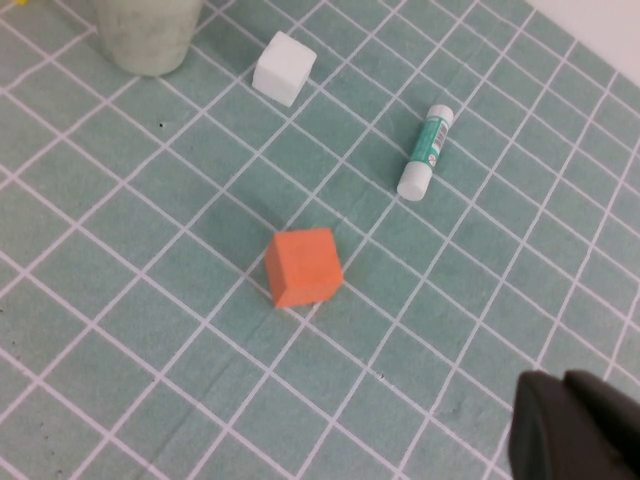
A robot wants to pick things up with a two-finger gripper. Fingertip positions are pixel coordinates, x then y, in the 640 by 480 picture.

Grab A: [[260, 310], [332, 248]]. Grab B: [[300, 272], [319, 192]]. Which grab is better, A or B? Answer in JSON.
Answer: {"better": "A", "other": "finger_hits_object"}

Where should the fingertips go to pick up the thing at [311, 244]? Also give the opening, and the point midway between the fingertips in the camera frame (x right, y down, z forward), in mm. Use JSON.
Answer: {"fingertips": [[248, 313], [335, 239]], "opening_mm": 83, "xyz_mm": [-11, 17, 390]}

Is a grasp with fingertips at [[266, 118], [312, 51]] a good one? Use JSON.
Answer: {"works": true}

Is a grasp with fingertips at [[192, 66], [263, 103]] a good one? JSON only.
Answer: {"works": false, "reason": "slips"}

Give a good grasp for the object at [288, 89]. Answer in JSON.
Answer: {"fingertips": [[246, 59], [313, 96]]}

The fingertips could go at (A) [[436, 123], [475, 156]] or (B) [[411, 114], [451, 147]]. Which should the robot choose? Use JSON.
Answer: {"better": "B", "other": "finger_hits_object"}

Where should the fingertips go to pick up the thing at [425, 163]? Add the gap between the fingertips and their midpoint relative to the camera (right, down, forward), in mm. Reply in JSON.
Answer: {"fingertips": [[399, 142], [445, 166]], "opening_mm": 41, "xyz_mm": [86, -74, 472]}

